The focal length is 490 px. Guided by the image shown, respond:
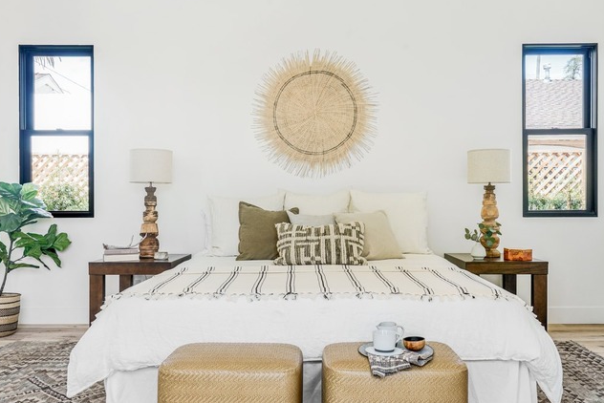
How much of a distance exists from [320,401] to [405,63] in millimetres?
3044

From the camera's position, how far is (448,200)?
416 centimetres

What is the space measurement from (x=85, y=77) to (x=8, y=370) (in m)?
2.52

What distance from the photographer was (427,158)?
13.7 feet

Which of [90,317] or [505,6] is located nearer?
[90,317]

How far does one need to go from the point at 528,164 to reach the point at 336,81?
1804 millimetres

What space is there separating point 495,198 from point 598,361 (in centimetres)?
139

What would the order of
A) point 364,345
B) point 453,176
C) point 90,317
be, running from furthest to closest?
1. point 453,176
2. point 90,317
3. point 364,345

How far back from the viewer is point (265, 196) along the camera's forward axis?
408 cm

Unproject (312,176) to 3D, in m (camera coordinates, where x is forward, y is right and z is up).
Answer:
(4.19, 0.09, 0.21)

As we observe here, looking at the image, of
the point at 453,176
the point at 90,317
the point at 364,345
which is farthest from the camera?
the point at 453,176

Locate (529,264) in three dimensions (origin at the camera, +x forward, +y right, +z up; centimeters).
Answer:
(336, 158, -43)

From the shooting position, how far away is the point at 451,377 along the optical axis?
5.61 feet

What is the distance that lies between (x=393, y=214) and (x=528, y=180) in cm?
139

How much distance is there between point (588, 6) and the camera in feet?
13.8

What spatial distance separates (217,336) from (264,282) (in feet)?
1.26

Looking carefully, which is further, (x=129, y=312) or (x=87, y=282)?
(x=87, y=282)

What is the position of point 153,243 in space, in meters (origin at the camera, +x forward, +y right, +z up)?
(3.79, -1.14, -0.32)

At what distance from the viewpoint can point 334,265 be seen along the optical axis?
115 inches

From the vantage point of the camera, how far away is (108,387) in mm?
2130

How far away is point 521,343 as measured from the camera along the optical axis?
2.02m

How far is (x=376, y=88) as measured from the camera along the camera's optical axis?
422cm

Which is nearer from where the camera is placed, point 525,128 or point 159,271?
point 159,271
